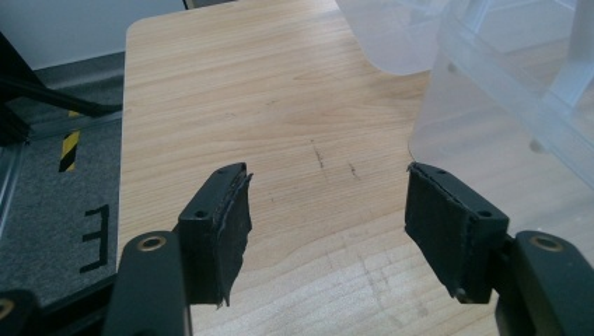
Question: What's the range from the camera to the spot at [576, 298] in centimetres?
Answer: Around 5.2cm

Question: What's the range from the camera to the spot at [125, 111] in centimetres?
Answer: Around 27.4cm

Question: What's the range from the camera to the spot at [135, 150] in centimetres?
Answer: Around 24.6cm

Question: What's the range from the camera to the spot at [535, 219] in centimetres?
Answer: Around 15.0cm

Question: What's the range from the camera to the spot at [336, 294] in centimetres?
Answer: Around 17.6cm

Question: What's the range from the camera to the spot at [456, 58] in centimetres?
Answer: Around 15.6cm

